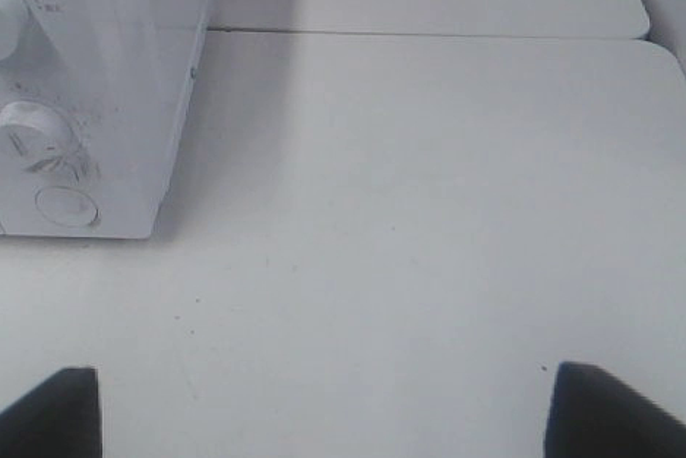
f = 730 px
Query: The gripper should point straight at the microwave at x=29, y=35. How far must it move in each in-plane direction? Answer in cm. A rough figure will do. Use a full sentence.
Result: Relative to where the gripper currently aims, the microwave lies 13 cm to the left and 3 cm up.
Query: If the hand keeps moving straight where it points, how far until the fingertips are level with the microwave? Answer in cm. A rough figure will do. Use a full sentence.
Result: Projected onto the approach axis, the distance from the fingertips to the microwave comes to 25 cm.
